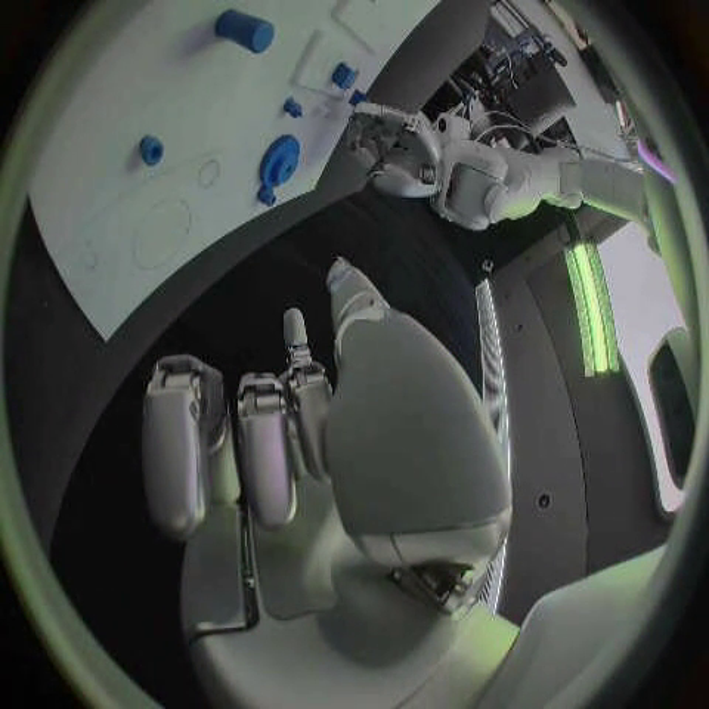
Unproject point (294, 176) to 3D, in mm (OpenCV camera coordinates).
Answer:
(-85, -221, 256)

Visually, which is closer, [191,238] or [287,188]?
[191,238]

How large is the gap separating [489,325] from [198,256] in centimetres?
258.1

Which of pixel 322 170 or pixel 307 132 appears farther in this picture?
pixel 322 170

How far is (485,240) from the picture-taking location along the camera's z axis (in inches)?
88.00

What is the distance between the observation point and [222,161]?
0.422ft

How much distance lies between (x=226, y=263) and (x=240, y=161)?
0.520 feet

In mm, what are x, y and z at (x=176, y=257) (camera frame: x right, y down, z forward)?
(-184, -82, 154)

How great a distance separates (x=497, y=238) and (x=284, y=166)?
121.51 inches

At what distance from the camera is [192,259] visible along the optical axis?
192 mm

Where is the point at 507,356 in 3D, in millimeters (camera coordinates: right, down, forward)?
(1562, 17, 1611)

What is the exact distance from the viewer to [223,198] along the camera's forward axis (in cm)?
16.6

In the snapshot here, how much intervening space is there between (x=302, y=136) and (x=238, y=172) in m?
0.098

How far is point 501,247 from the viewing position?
7.118 ft

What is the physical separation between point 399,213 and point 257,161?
1944 millimetres

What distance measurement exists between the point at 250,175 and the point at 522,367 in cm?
210.3

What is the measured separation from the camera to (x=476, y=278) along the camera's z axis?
2.556 m

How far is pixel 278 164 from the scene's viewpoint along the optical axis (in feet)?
0.605

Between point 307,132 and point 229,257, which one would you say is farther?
point 229,257

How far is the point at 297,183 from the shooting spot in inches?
11.05

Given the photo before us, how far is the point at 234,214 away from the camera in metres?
0.201
